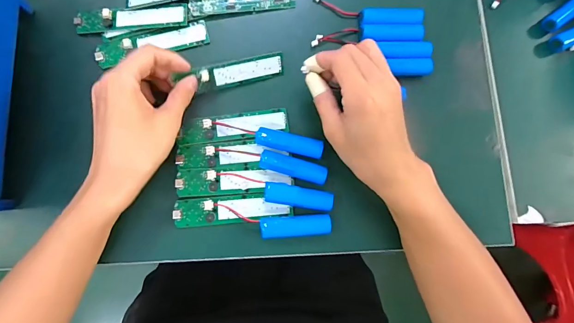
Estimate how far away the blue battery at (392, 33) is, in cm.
37.8
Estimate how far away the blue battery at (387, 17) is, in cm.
38.2
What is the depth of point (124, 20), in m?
0.360
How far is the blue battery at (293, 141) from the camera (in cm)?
34.5
